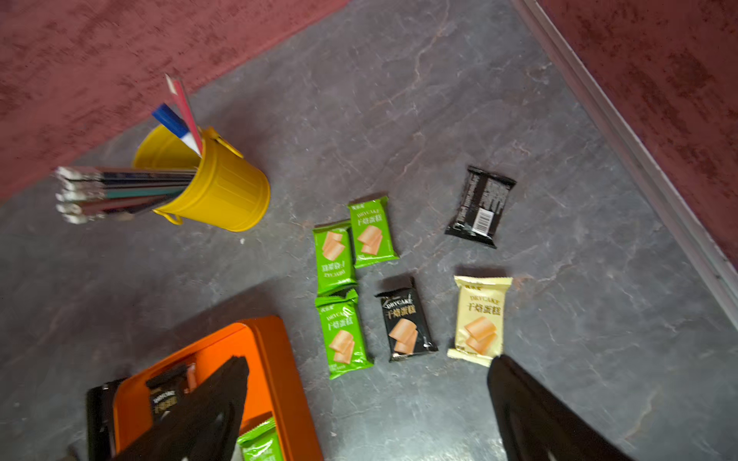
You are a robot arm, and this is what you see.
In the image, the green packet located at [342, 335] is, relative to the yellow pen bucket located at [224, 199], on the right.
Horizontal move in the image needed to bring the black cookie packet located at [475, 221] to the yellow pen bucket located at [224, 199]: left.
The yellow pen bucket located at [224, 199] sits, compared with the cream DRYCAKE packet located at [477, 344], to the left in the photo.
